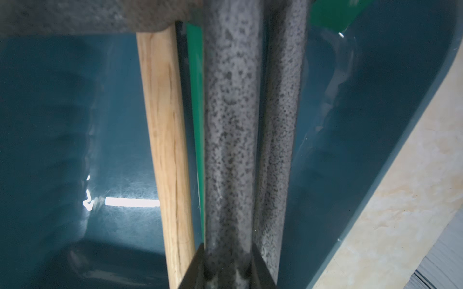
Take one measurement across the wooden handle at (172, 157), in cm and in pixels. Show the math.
Physical span ≈ 2.4 cm
Edge pixels: (152, 160), (187, 156)
Span in pixels = sqrt((187 - 152)^2 + (160 - 156)^2) = 35 px
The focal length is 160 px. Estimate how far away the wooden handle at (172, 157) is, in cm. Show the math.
Depth = focal length * physical span / span in pixels = 160 * 2.4 / 35 = 11.0 cm
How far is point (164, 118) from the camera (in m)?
0.109
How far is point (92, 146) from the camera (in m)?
0.150
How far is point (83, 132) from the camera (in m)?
0.140
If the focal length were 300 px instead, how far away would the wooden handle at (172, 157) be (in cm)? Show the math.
Depth = focal length * physical span / span in pixels = 300 * 2.4 / 35 = 20.6 cm
